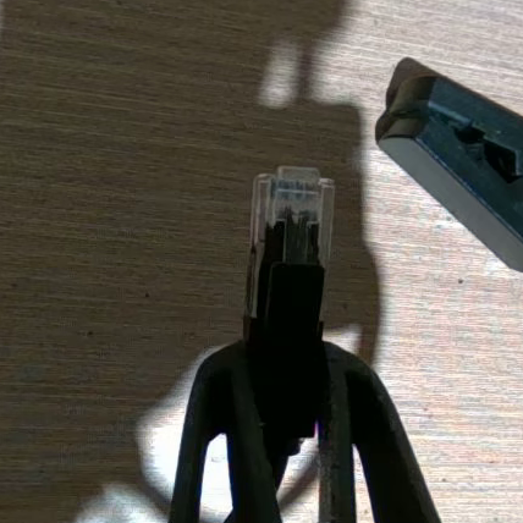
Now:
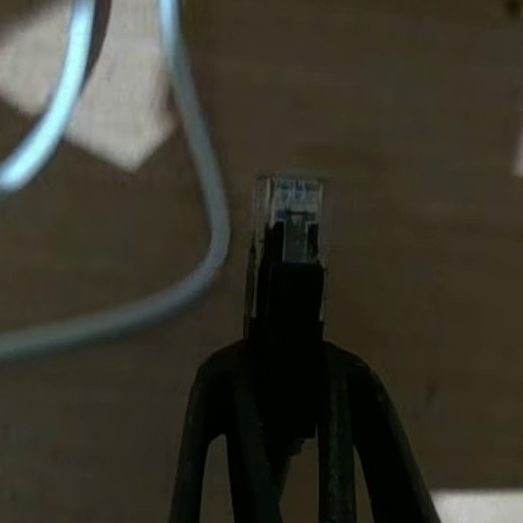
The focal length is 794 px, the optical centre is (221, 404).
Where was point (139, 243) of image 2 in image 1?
out of view
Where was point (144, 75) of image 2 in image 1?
out of view
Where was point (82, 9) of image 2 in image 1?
out of view
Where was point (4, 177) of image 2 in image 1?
out of view
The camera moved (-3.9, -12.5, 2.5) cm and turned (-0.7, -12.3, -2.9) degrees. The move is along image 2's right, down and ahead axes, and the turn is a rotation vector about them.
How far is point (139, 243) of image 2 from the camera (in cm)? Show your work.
In image 1: out of view, so can't triangulate
Depth ≈ 13.2 cm
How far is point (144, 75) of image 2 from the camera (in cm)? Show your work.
In image 1: out of view, so can't triangulate
Depth ≈ 12.6 cm
